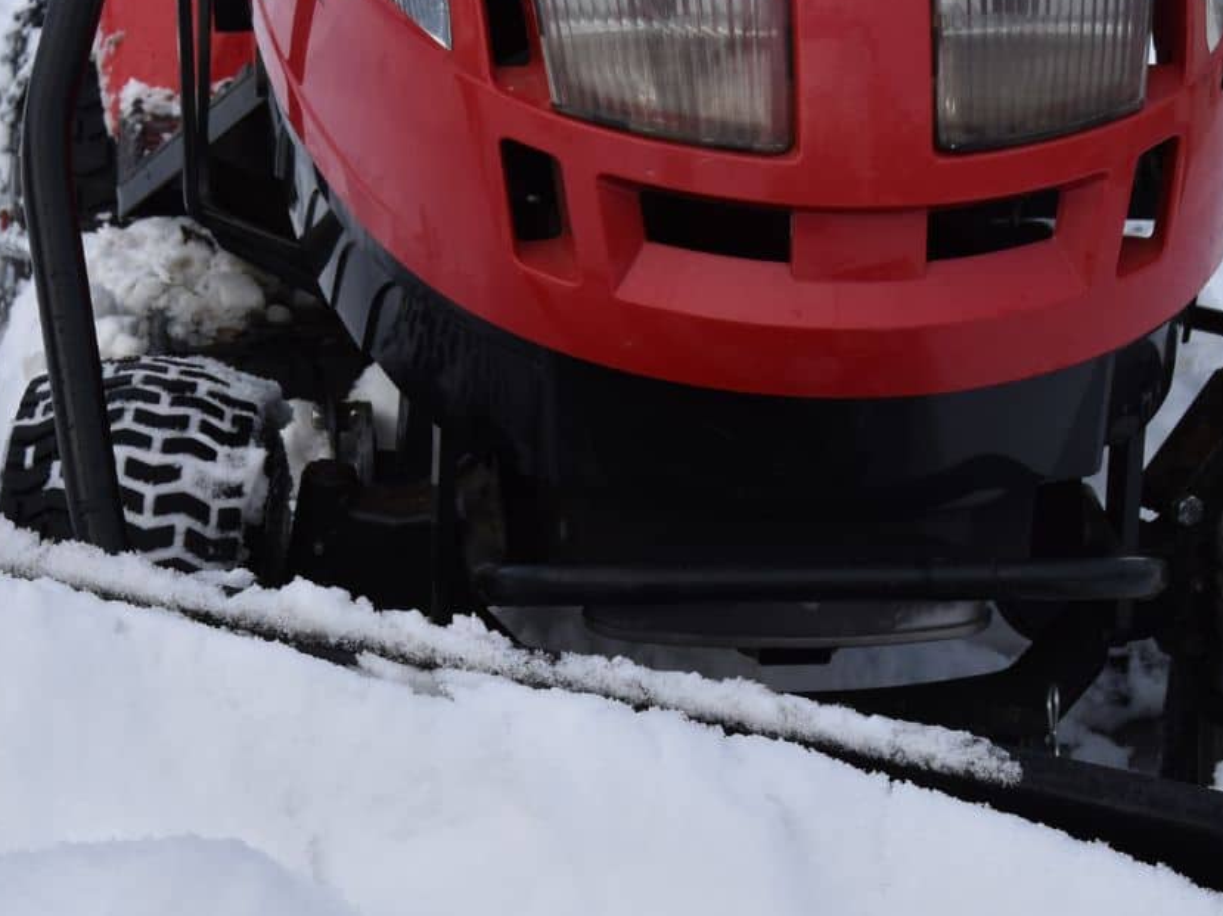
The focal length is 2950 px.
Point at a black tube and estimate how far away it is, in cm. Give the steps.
Location: (822, 580)
Edges: (478, 584), (1166, 576)
Size in the image = √((1166 - 478)² + (584 - 576)²) = 688 px
Real size ≈ 41.2 cm
Depth = focal length · real size / size in the image = 2950 · 41.2 / 688 = 176.7 cm
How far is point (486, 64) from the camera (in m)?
1.641
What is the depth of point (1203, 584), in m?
2.036
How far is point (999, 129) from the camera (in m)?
1.615
